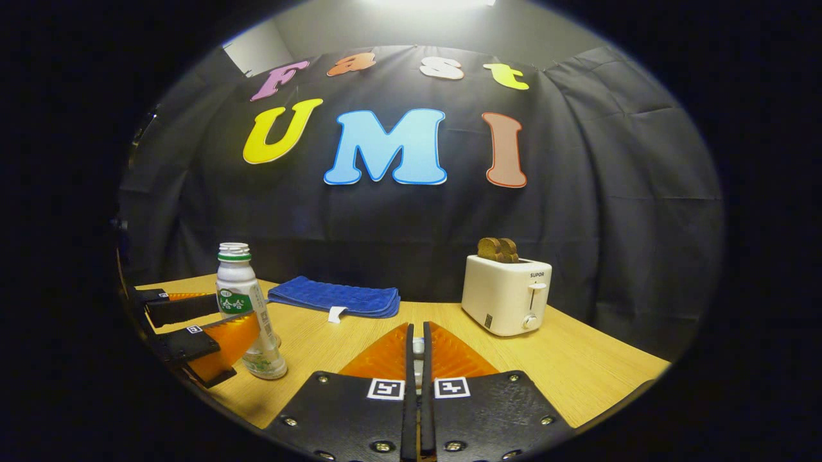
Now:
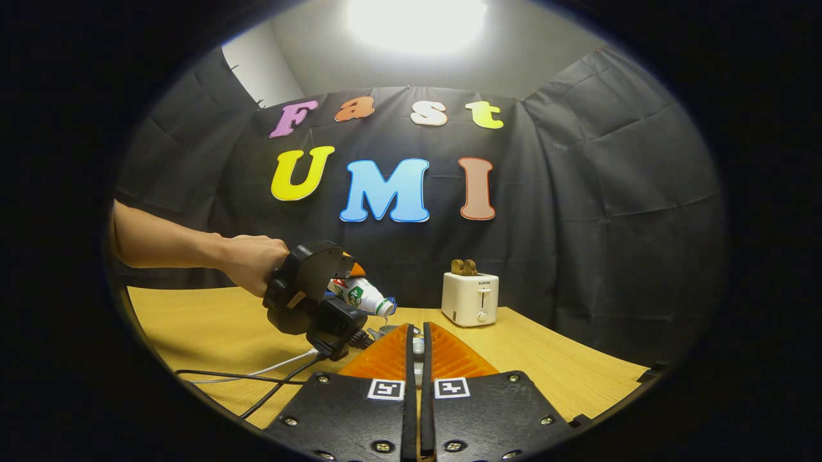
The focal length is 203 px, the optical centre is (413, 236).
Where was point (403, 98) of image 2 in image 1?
[410, 54]
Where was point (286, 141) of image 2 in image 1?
[267, 101]
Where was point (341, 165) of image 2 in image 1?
[330, 118]
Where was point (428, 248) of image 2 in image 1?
[442, 221]
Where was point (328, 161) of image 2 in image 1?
[313, 114]
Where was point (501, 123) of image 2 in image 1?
[526, 85]
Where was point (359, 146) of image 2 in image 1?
[355, 98]
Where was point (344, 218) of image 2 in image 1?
[329, 180]
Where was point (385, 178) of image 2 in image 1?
[387, 130]
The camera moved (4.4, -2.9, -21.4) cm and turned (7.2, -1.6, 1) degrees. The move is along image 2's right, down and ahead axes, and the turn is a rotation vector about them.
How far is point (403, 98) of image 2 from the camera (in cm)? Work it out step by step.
Match in image 1: (410, 54)
Lens distortion: too large to triangulate
Depth by eye ≈ 97.5 cm
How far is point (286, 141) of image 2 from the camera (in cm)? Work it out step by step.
Match in image 1: (267, 101)
Lens distortion: too large to triangulate
Depth by eye ≈ 87.4 cm
